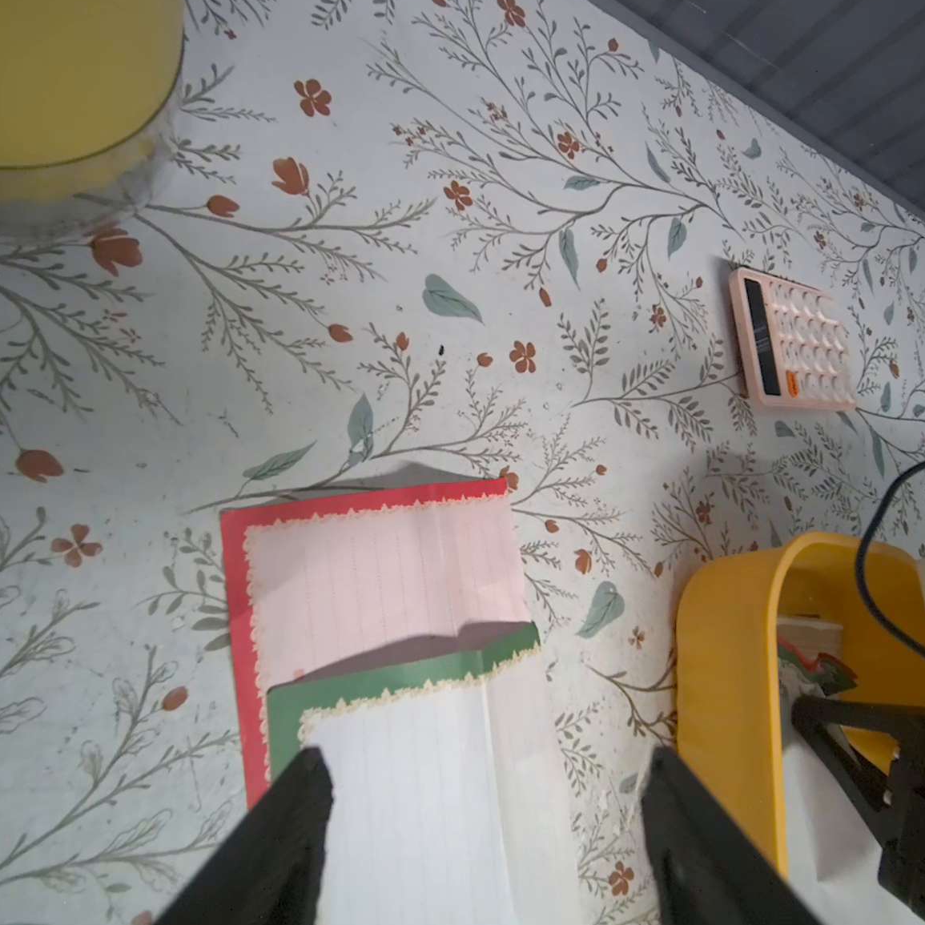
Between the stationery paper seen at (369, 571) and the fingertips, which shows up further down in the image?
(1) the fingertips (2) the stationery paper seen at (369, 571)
1
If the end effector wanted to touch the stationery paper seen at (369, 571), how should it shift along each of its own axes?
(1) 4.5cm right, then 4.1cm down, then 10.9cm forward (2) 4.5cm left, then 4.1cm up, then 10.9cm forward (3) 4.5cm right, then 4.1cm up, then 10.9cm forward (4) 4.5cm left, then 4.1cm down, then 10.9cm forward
4
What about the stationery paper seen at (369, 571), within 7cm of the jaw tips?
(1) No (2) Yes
1
